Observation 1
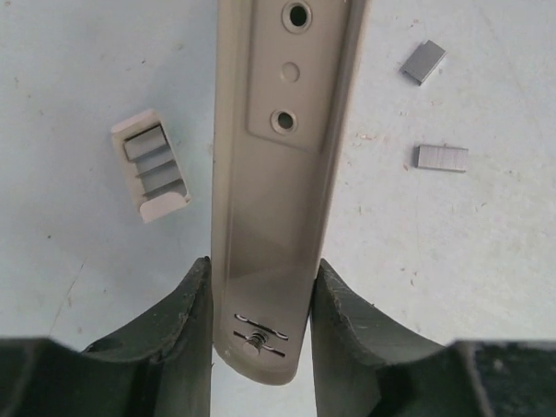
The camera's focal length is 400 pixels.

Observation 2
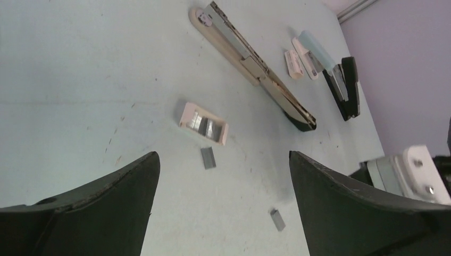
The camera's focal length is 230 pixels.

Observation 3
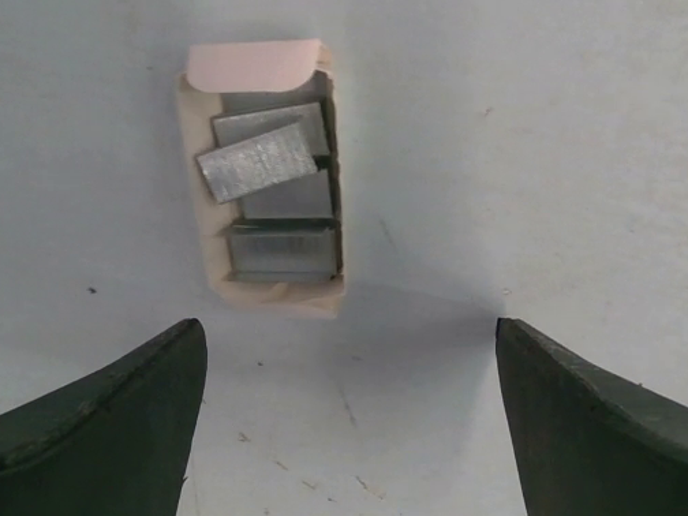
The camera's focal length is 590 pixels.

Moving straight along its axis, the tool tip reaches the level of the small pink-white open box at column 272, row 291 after 0.7 cm.
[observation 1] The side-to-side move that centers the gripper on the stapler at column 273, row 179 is 0.3 cm to the right.
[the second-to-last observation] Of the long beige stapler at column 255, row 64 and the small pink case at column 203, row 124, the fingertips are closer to the small pink case.
